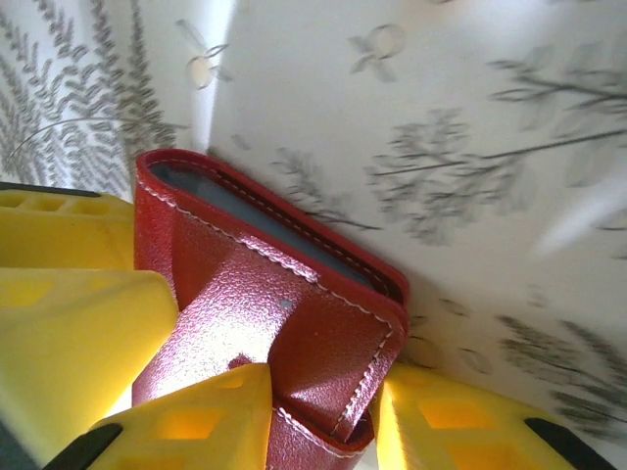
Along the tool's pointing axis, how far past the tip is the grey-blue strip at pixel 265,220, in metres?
0.016
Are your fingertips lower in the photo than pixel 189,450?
no
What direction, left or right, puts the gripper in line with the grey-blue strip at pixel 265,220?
left
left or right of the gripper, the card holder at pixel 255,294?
left
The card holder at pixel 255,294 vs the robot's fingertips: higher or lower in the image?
higher
